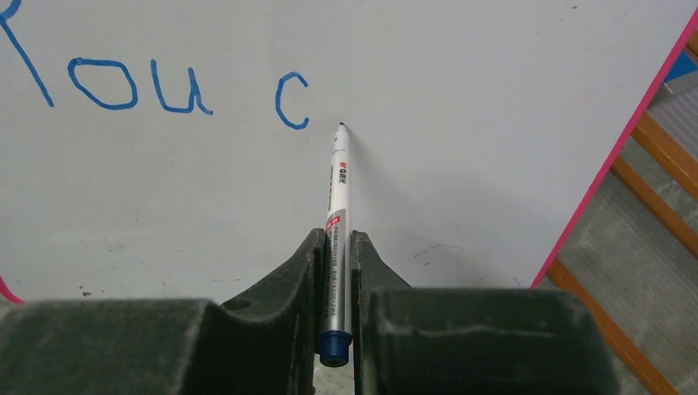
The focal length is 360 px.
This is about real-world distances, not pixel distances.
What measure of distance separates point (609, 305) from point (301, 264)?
1.358ft

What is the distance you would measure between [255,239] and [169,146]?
0.088 m

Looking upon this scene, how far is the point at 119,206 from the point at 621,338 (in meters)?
0.462

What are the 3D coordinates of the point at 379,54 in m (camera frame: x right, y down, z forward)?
(0.013, -0.076, 0.192)

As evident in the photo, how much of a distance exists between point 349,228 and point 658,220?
467mm

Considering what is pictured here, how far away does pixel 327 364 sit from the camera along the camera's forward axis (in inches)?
4.12

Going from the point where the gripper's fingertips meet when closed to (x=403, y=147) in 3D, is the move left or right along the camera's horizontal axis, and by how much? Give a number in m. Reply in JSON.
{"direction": "right", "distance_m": 0.037}

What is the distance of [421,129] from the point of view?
0.225 m

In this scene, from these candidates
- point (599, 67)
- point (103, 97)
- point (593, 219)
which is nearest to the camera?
point (103, 97)

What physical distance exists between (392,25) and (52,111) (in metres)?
0.180

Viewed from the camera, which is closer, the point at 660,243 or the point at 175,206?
the point at 175,206

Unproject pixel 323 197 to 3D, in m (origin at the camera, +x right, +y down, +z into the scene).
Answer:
(-0.022, 0.001, 0.246)

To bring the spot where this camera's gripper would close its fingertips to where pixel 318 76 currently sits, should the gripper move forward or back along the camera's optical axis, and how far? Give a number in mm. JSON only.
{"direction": "forward", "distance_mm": 46}

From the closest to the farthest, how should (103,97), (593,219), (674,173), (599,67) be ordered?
(103,97), (599,67), (674,173), (593,219)

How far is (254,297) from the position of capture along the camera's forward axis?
0.082 metres

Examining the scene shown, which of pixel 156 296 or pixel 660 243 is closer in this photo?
pixel 156 296

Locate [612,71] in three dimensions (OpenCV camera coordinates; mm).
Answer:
(154, -75, 212)

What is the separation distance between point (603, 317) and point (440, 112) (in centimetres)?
30.1

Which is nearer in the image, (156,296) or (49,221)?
(49,221)

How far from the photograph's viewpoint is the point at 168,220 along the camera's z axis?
0.238m

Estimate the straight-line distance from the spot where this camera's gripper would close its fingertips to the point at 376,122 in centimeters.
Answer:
9.5

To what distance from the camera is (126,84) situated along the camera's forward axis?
179 mm

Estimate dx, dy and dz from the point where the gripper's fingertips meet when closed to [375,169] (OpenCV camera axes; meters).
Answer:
(0.019, -0.036, 0.089)

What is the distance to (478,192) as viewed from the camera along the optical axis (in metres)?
0.263

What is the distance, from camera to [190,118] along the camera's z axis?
0.646 ft

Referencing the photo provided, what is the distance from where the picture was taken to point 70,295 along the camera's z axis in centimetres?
26.5

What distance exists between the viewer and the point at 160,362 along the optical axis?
0.032 meters
